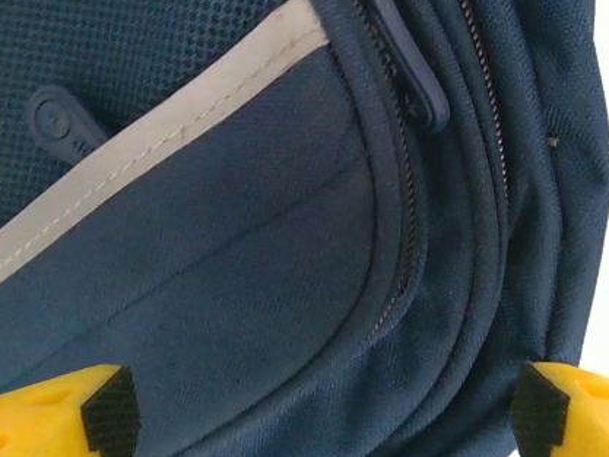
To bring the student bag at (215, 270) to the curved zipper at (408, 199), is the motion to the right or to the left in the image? Right.
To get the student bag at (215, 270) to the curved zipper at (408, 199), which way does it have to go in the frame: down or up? Up.
